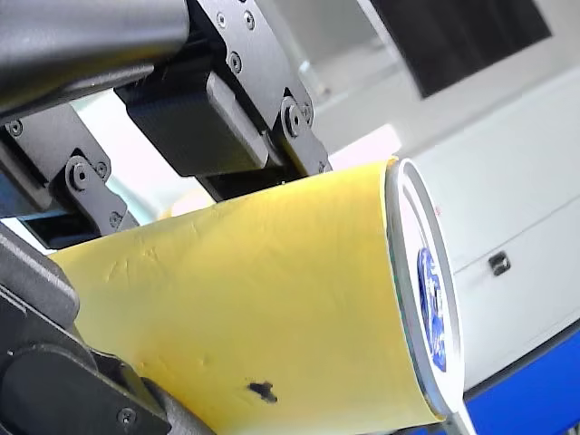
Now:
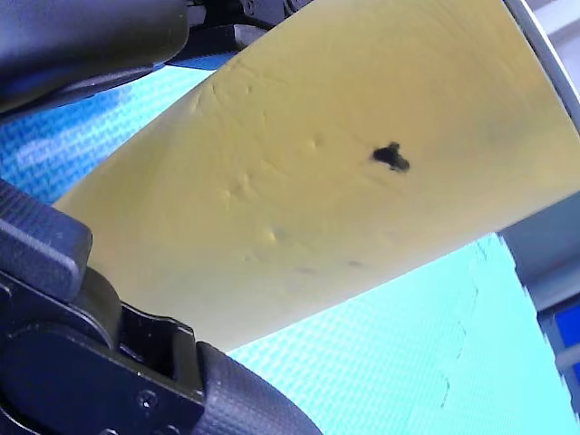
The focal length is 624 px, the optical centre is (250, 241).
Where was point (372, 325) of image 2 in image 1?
out of view
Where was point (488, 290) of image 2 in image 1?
out of view
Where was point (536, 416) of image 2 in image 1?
out of view
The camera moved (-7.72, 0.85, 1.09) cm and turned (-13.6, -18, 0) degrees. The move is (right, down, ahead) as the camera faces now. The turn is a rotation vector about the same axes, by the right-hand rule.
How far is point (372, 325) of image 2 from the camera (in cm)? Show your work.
Same point in image 1: out of view, so can't triangulate
Depth ~ 29.9 cm
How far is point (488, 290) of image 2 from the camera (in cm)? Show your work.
Same point in image 1: out of view, so can't triangulate
Depth ~ 43.1 cm
